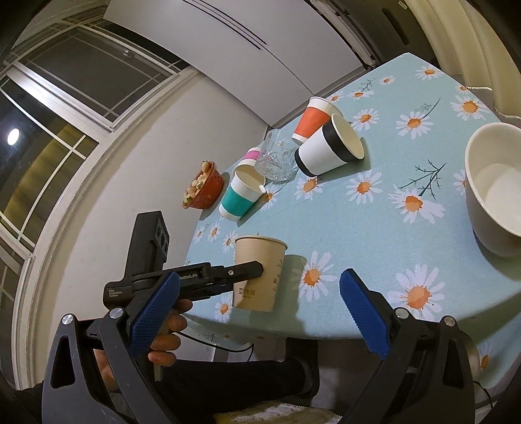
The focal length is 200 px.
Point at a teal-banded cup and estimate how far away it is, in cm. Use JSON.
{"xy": [245, 190], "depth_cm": 38.6}
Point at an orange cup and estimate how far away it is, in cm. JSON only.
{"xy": [319, 111], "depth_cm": 29.9}
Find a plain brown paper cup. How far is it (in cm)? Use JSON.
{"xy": [252, 295], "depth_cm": 21.4}
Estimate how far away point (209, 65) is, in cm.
124.1
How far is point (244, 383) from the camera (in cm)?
33.4
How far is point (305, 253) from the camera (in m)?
0.261
